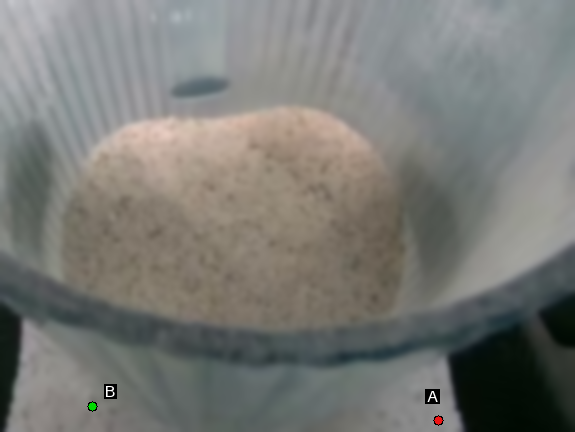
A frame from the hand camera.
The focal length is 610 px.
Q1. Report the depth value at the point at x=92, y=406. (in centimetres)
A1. 23.4 cm

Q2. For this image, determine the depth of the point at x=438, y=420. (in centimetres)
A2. 22.8 cm

